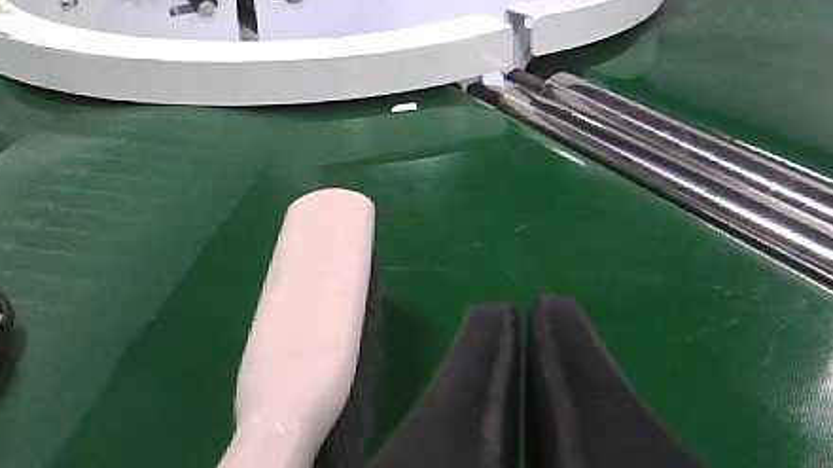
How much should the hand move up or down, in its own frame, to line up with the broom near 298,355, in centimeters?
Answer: down by 10.3 cm
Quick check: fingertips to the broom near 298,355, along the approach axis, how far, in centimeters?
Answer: approximately 15.3 cm
